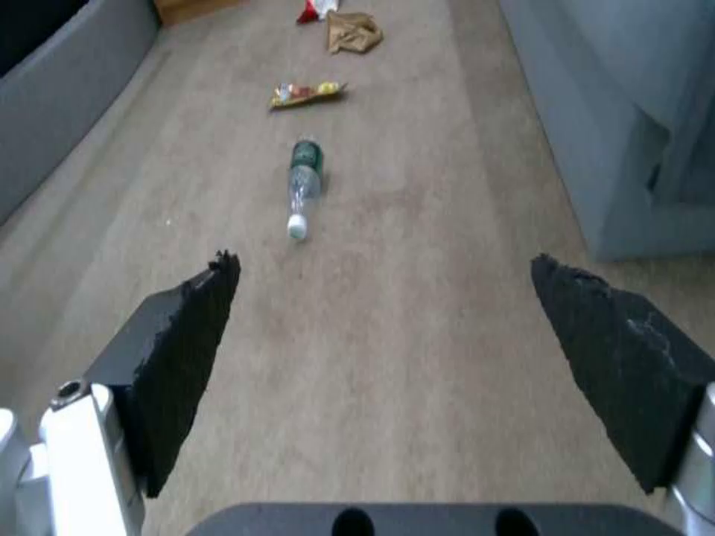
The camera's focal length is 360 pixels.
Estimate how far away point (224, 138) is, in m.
0.877
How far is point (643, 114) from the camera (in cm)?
33.1
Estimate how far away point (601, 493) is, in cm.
34.1
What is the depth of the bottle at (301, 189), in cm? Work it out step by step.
Physical span ≈ 5.8 cm
Edge pixels: (288, 189), (320, 191)
Apparent span = √((320 − 288)² + (191 − 189)²) = 32 px
Distance = focal length × physical span ÷ apparent span = 360 × 5.8 ÷ 32 = 65.2 cm
